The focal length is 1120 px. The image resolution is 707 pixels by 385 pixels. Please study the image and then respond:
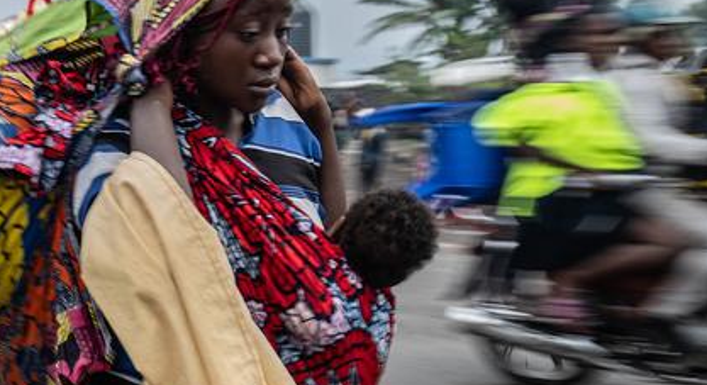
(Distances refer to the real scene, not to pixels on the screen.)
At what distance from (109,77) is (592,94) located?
2869 mm

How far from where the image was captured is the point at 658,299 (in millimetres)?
4251

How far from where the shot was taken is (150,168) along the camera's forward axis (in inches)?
58.3

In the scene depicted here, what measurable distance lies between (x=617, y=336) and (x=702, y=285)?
1.36 feet

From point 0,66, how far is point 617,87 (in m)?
2.93

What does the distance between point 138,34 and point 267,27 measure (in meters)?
0.20

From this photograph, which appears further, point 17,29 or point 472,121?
point 472,121

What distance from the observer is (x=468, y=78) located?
5581 millimetres

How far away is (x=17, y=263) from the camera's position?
1.67 metres

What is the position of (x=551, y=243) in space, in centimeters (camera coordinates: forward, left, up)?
(447, -79, -20)

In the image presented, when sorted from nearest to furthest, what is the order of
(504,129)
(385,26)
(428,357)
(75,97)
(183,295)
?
(183,295) → (75,97) → (504,129) → (428,357) → (385,26)

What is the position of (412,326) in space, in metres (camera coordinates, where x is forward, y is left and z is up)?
(6.19, -0.33, -0.74)

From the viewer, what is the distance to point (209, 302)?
147 cm

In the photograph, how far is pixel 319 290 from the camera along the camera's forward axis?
1.59 meters

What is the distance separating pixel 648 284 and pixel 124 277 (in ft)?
10.5

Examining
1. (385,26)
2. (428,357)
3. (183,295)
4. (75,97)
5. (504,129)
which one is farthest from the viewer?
(385,26)

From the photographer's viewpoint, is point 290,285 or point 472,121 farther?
point 472,121

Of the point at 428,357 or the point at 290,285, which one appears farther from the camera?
the point at 428,357

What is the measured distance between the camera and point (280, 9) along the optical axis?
1661 mm

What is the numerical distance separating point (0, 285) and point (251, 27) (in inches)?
21.7

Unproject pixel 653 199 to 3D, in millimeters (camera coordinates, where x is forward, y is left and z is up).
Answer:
(4219, -1118, -27)

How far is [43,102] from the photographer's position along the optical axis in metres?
1.75

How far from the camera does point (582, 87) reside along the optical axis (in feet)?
14.0
